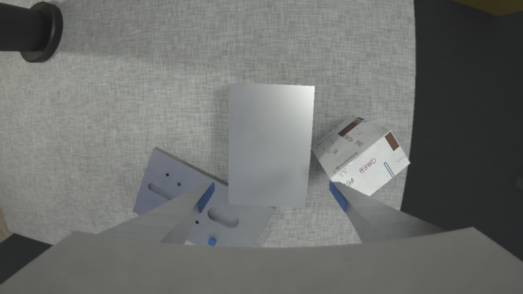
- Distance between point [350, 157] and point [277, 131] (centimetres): 7cm
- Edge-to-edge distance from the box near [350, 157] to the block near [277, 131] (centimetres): 1cm
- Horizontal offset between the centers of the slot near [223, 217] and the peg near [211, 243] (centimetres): 4cm
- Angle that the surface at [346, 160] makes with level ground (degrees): 89 degrees
